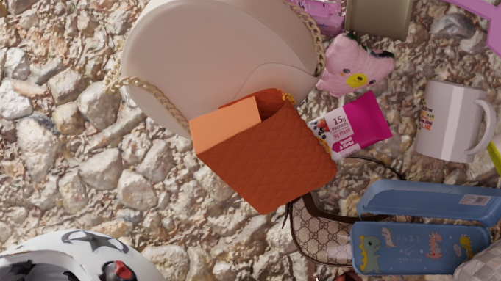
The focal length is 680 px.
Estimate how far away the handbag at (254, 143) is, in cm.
76.3
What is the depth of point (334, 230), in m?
0.82
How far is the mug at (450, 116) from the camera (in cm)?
81.9
